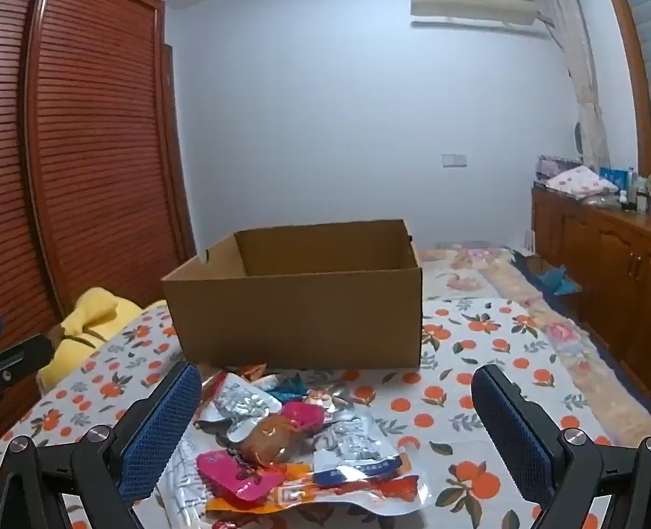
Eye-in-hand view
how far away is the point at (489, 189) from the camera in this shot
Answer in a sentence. The point at (489, 189) sits 6.7ft from the camera.
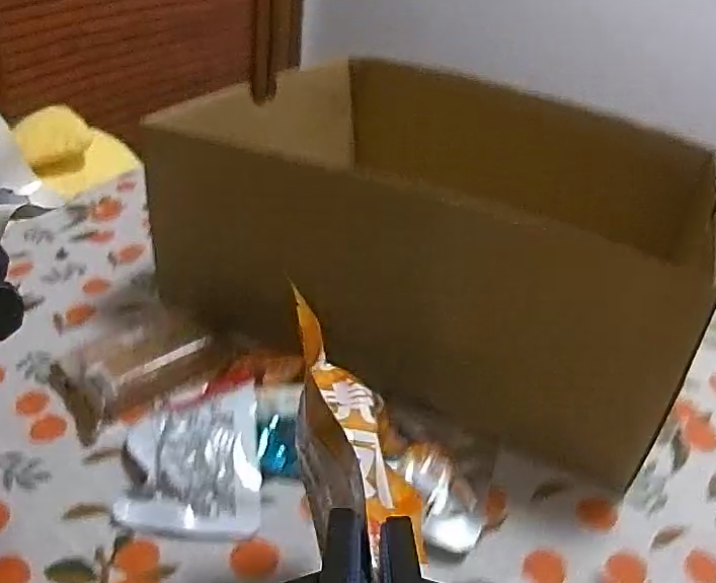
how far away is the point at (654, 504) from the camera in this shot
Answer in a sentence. The point at (654, 504) sits 0.9ft from the camera.
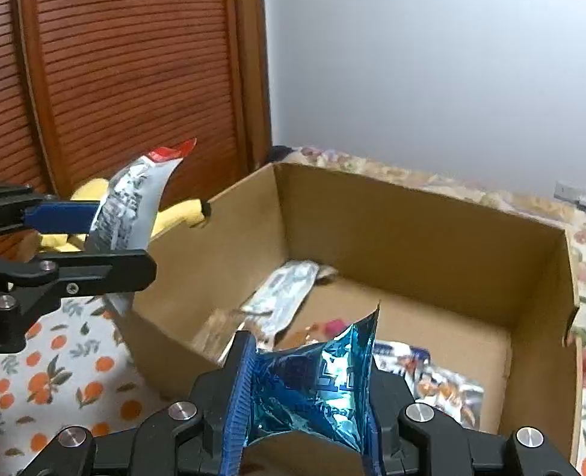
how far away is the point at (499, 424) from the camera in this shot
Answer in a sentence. The point at (499, 424) sits 0.8ft from the camera.
